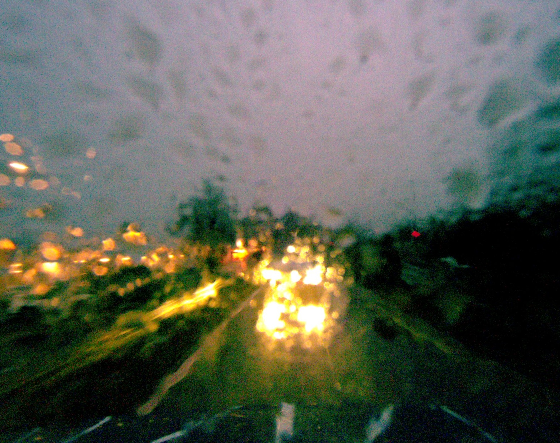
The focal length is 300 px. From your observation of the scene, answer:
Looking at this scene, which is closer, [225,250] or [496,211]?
[496,211]

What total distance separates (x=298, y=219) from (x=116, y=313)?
27882mm

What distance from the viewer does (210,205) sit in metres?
20.1

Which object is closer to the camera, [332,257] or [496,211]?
[496,211]

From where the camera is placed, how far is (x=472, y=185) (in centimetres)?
423

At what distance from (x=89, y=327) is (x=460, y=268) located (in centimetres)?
2139

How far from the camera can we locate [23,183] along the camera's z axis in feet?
52.8

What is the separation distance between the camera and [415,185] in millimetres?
30184

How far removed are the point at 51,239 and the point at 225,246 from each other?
7519 centimetres

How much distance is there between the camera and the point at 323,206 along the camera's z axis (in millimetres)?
62549

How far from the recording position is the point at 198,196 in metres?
20.5

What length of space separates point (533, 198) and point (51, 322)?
20.6 meters

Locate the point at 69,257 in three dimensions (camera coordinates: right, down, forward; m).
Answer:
(-31.11, 5.48, 45.63)

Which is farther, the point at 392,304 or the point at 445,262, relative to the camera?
the point at 445,262

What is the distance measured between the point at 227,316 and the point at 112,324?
34.2ft

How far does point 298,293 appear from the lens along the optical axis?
1092 centimetres

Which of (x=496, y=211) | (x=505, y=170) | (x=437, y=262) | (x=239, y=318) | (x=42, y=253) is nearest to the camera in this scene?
(x=505, y=170)

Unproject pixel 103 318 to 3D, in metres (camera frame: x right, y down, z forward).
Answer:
(-9.79, 5.39, 16.74)

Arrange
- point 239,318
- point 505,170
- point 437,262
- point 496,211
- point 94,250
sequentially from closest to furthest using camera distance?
1. point 505,170
2. point 496,211
3. point 239,318
4. point 437,262
5. point 94,250

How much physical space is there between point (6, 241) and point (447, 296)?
85427 mm

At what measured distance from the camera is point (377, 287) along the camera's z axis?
1118cm

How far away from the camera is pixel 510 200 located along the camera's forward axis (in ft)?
12.8

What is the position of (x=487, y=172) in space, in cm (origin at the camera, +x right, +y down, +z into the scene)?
(292, -68, 426)
